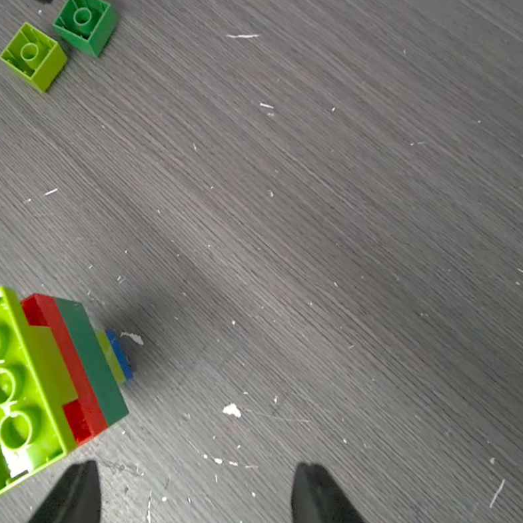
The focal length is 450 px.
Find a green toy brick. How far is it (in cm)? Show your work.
Position in the image: (87, 19)
Endpoints: (63, 9), (111, 36)
Size in the image = √((111 - 63)² + (36 - 9)²) = 55 px
Actual size ≈ 3.8 cm
Distance from the camera = focal length · actual size / size in the image = 450 · 3.8 / 55 = 31.1 cm
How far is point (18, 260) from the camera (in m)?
0.31
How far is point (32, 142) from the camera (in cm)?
32.8
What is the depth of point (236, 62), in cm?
32.3
